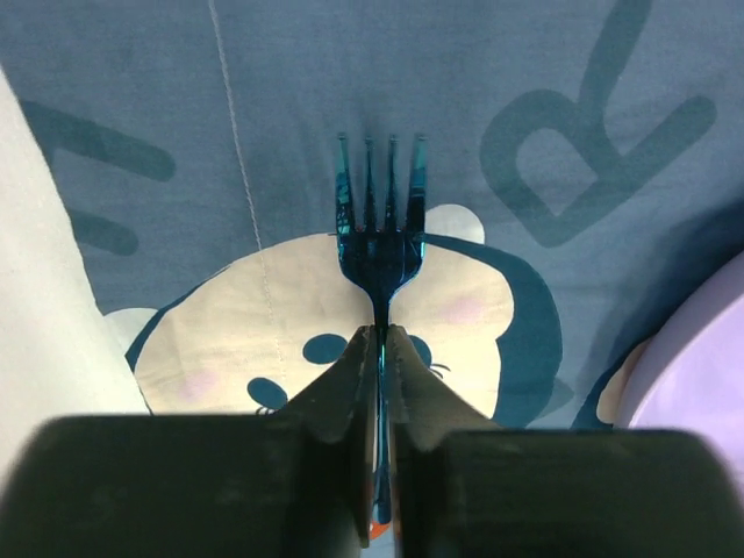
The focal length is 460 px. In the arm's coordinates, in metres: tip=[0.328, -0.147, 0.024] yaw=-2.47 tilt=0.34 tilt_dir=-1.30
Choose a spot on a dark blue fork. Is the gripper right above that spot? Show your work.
Dark blue fork: pixel (379, 250)
Spot straight below the gripper: (380, 338)
Error right in the picture ≈ 0.000 m
Error up in the picture ≈ 0.034 m
Picture right, in the arm's axes = (cos(yaw), sin(yaw)) = (cos(-2.47), sin(-2.47)) = (-0.783, -0.622)
Picture up, in the arm's axes = (-sin(yaw), cos(yaw)) = (0.622, -0.783)
Move = error right × picture right + error up × picture up = 0.000 × (-0.783, -0.622) + 0.034 × (0.622, -0.783) = (0.021, -0.027) m
New position = tip + move = (0.328, -0.147) + (0.021, -0.027) = (0.349, -0.174) m
Length of the move = √(0.021² + (-0.027)²) = 0.034 m
Lined up (within 0.02 m)? 0.034 ≥ 0.02, so no
